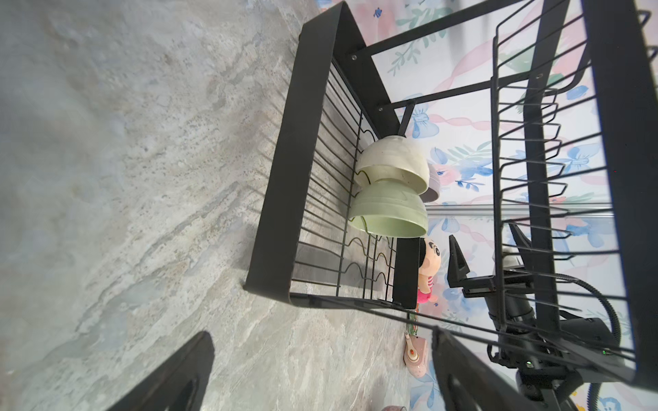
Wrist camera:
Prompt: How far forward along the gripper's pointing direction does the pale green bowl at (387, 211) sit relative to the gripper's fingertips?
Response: I'd say 19.3 centimeters.

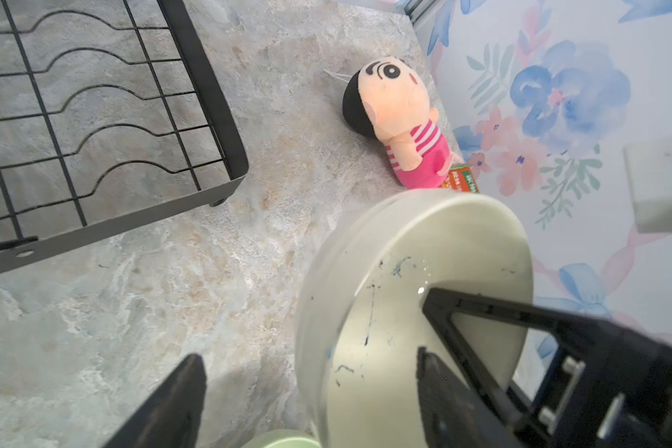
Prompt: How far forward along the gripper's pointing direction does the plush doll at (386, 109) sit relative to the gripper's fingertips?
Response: I'd say 30.7 centimeters.

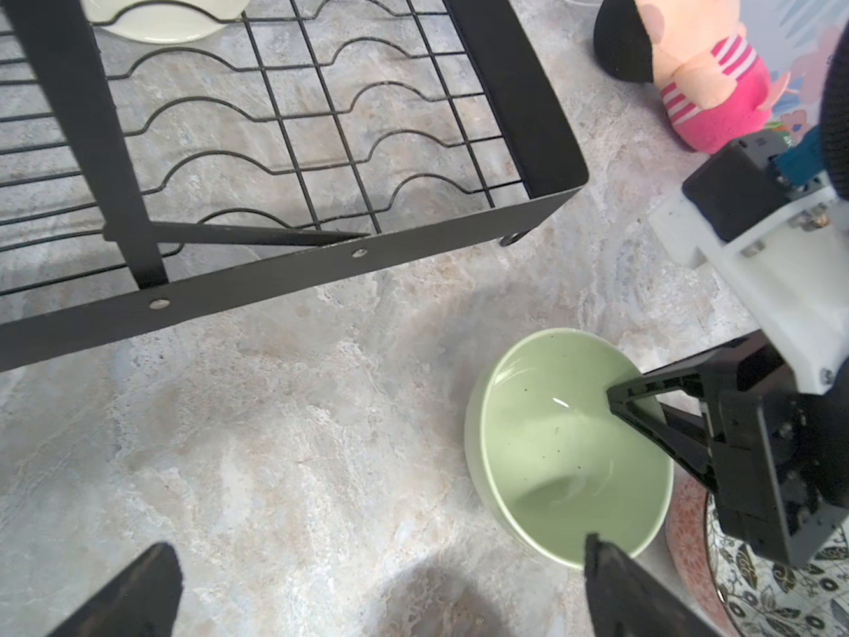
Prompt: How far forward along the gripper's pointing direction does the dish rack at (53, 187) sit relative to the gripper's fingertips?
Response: I'd say 18.0 centimeters.

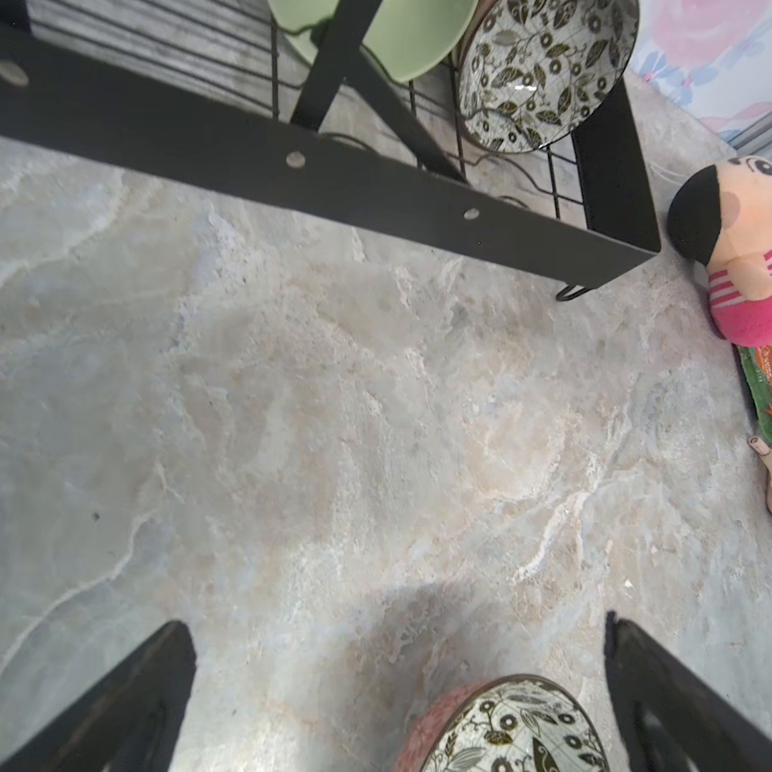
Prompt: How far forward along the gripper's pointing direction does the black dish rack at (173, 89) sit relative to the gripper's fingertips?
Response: I'd say 12.0 centimeters.

